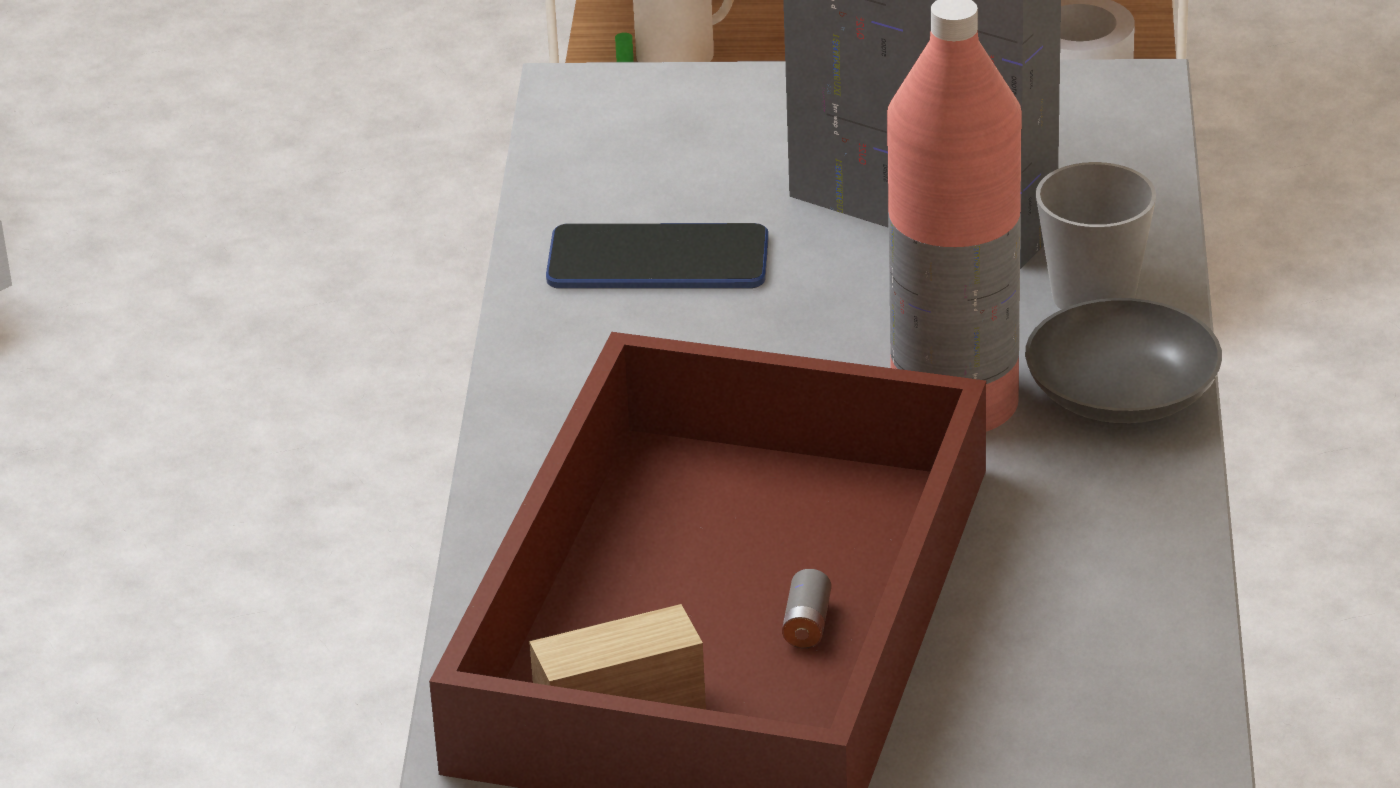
The vector from the phone near 657,256 to the battery near 806,608 has a length of 0.5 meters.
The vector from the block near 628,659 to the bowl near 1123,359 has a length of 0.5 meters.
The vector from pixel 186,622 to pixel 664,459 has a length of 1.3 meters.
The vector from pixel 509,576 to pixel 556,534 has a length of 0.1 meters.
